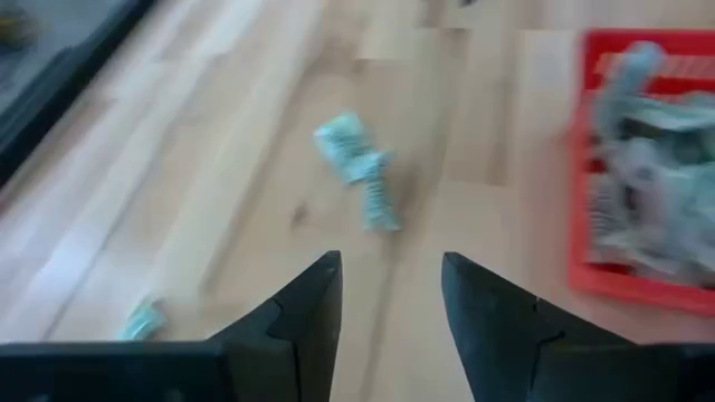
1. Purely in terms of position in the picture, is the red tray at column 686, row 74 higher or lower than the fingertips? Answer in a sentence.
The red tray at column 686, row 74 is higher in the picture.
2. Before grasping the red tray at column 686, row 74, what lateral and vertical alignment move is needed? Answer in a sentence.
The end effector points straight at the red tray after shifting 17.7 cm right and 5.6 cm up.
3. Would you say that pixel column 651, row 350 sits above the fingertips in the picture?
No.
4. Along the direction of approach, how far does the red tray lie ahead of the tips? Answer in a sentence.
The forward distance from the fingertips along the approach axis to the red tray is 12.4 cm.
